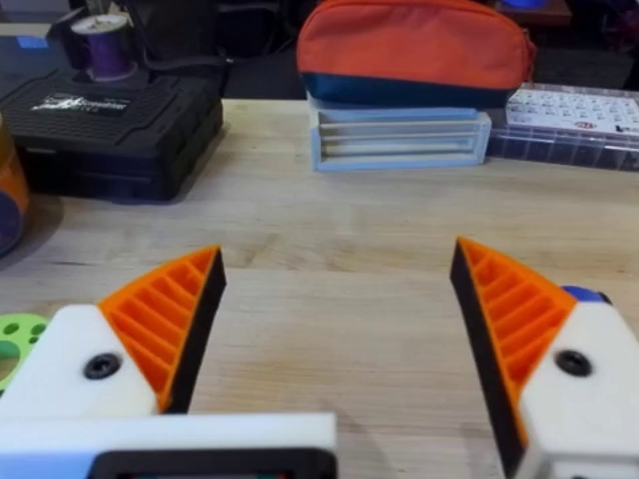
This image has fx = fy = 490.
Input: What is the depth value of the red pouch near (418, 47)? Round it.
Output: Around 47 centimeters.
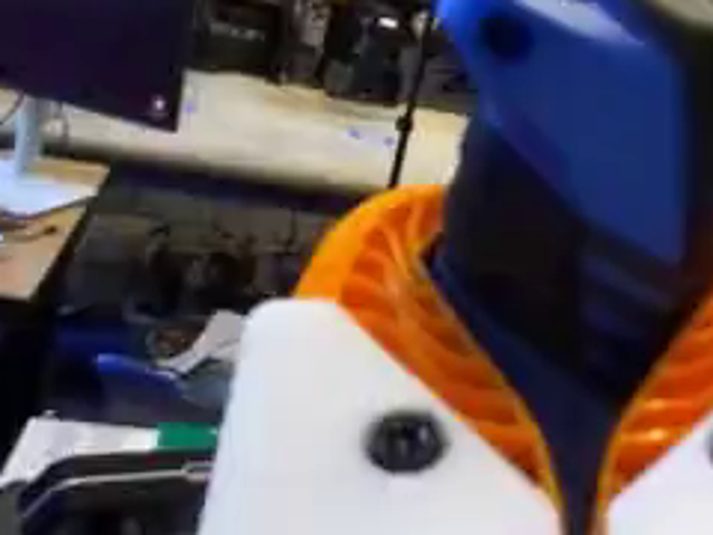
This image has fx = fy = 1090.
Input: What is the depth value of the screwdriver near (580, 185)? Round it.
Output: Around 16 centimeters.
